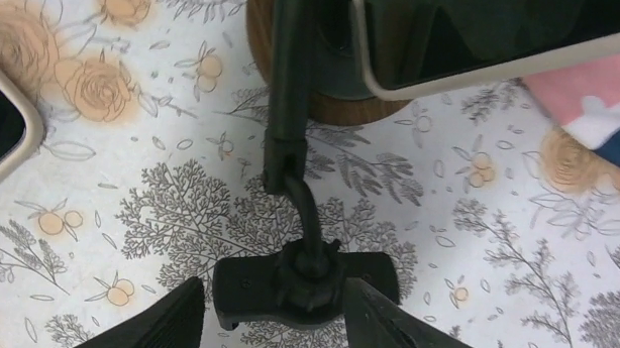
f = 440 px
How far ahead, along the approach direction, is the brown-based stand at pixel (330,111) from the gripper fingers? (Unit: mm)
Still 93 mm.
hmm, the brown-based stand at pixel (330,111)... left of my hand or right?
It's right for the brown-based stand at pixel (330,111).
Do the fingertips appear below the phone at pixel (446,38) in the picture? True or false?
True.
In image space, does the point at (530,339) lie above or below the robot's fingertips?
In the camera image, the point at (530,339) is below the robot's fingertips.
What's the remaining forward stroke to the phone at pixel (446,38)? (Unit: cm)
Still 3.0 cm.
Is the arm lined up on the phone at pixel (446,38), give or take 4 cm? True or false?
False
